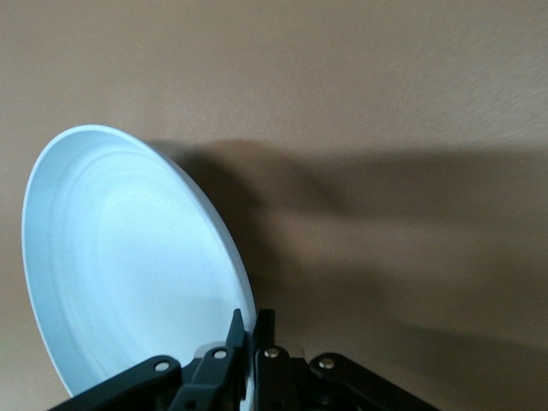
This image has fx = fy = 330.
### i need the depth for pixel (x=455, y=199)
The range from the camera to pixel (x=455, y=199) is 13.7 centimeters.

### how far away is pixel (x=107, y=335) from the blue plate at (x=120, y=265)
The Euclidean distance from the blue plate at (x=120, y=265) to pixel (x=107, y=335) measures 5.6 centimeters.

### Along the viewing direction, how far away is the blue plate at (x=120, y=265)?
Looking through the camera, the blue plate at (x=120, y=265) is about 22.1 centimeters away.

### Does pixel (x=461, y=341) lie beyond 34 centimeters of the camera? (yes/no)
No

